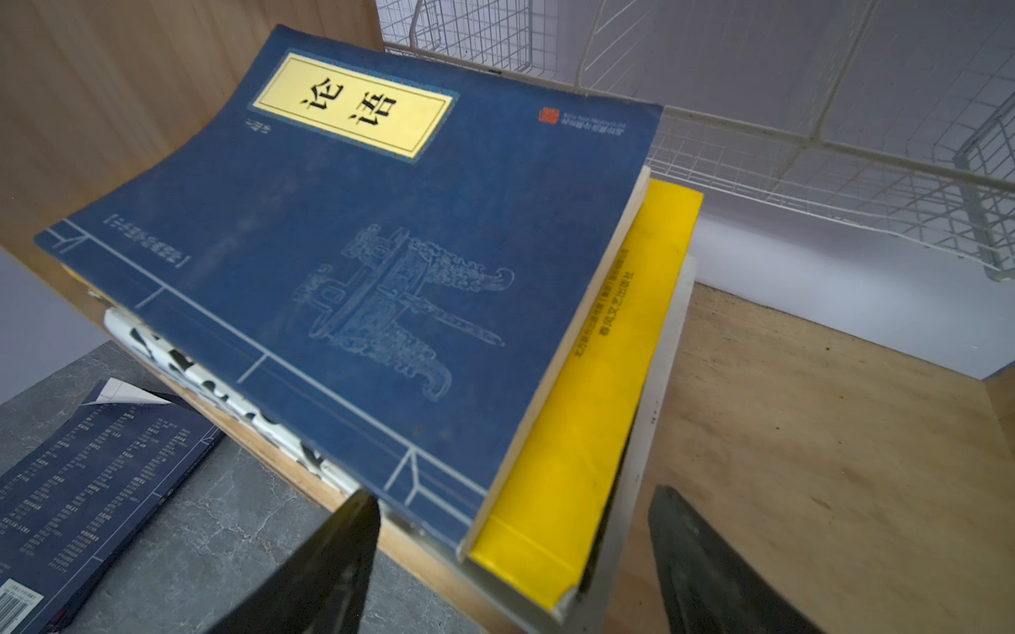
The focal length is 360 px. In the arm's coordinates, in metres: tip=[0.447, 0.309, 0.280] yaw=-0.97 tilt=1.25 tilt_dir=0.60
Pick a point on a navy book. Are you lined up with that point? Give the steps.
Navy book: pixel (368, 247)
Going straight down, the gripper lands at: (508, 508)
Error right in the picture ≈ -0.046 m
Error up in the picture ≈ 0.065 m
Picture right, in the arm's axes = (cos(yaw), sin(yaw)) = (cos(-0.97), sin(-0.97)) = (0.565, -0.825)
Picture up, in the arm's axes = (-sin(yaw), cos(yaw)) = (0.825, 0.565)
Move = error right × picture right + error up × picture up = -0.046 × (0.565, -0.825) + 0.065 × (0.825, 0.565) = (0.028, 0.075) m
New position = tip + move = (0.447, 0.309) + (0.028, 0.075) = (0.475, 0.384) m
Length of the move = √(0.028² + 0.075²) = 0.080 m
Lined up (within 0.02 m)? 0.080 ≥ 0.02, so no
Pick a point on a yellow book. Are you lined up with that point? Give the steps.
Yellow book: pixel (565, 465)
Going straight down, the gripper lands at: (508, 508)
Error right in the picture ≈ 0.014 m
Error up in the picture ≈ 0.004 m
Picture right, in the arm's axes = (cos(yaw), sin(yaw)) = (cos(-0.97), sin(-0.97)) = (0.565, -0.825)
Picture up, in the arm's axes = (-sin(yaw), cos(yaw)) = (0.825, 0.565)
Move = error right × picture right + error up × picture up = 0.014 × (0.565, -0.825) + 0.004 × (0.825, 0.565) = (0.011, -0.009) m
New position = tip + move = (0.447, 0.309) + (0.011, -0.009) = (0.458, 0.300) m
Length of the move = √(0.011² + (-0.009)²) = 0.014 m
Lined up (within 0.02 m)? 0.014 < 0.02, so yes
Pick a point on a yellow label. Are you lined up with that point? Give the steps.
Yellow label: pixel (382, 113)
Going straight down, the gripper lands at: (508, 508)
Error right in the picture ≈ -0.051 m
Error up in the picture ≈ 0.124 m
Picture right, in the arm's axes = (cos(yaw), sin(yaw)) = (cos(-0.97), sin(-0.97)) = (0.565, -0.825)
Picture up, in the arm's axes = (-sin(yaw), cos(yaw)) = (0.825, 0.565)
Move = error right × picture right + error up × picture up = -0.051 × (0.565, -0.825) + 0.124 × (0.825, 0.565) = (0.073, 0.112) m
New position = tip + move = (0.447, 0.309) + (0.073, 0.112) = (0.520, 0.421) m
Length of the move = √(0.073² + 0.112²) = 0.134 m
Lined up (within 0.02 m)? 0.134 ≥ 0.02, so no
